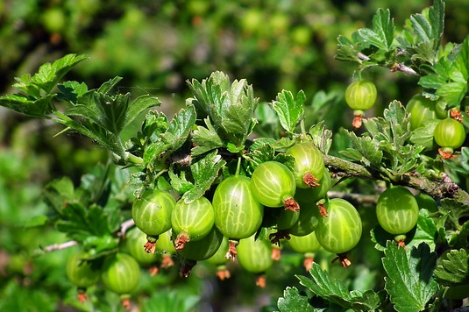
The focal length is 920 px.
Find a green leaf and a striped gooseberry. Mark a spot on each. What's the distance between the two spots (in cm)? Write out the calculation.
Green leaf: at (339, 291), depth ≈ 31.3 cm
Striped gooseberry: at (339, 228), depth ≈ 31.4 cm
Gap across the image ≈ 2.1 cm
Depth gap = 31.4 − 31.3 = 0.1 cm
Total distance = √(gap across the image² + depth gap²) = √(2.1² + 0.1²) = 2.1 cm
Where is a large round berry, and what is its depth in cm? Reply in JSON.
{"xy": [237, 208], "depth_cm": 28.8}
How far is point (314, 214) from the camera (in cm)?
31.5
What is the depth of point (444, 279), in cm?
29.5
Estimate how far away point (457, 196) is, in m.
0.32
